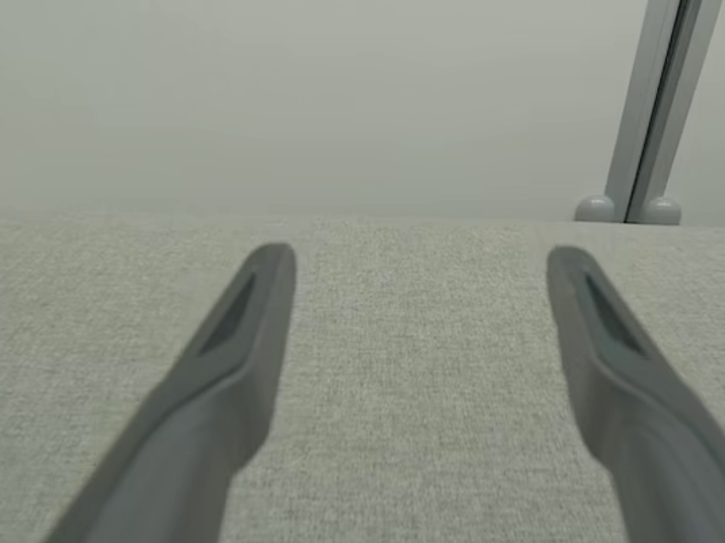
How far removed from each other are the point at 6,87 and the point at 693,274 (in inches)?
24.04

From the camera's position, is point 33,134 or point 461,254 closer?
point 461,254

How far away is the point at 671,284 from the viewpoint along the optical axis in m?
0.306

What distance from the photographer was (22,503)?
20.7 cm

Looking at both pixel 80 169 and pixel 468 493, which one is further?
pixel 80 169

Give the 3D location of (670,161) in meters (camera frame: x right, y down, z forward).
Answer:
(0.310, -0.111, 0.633)

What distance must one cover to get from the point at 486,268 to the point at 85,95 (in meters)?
0.474

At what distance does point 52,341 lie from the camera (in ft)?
0.892

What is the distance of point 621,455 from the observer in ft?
0.248

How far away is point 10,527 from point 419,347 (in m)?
0.142

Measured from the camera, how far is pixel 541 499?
0.200 metres

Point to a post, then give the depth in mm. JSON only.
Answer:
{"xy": [678, 23], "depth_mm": 572}

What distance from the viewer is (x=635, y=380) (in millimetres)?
76

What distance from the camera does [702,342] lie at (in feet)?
0.861

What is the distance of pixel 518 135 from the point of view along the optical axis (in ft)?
2.052

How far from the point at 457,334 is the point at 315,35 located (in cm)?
40.2

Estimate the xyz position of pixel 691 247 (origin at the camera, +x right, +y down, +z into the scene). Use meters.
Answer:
(0.180, -0.012, 0.345)

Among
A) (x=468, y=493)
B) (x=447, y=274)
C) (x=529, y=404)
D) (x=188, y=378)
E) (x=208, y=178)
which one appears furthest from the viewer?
(x=208, y=178)
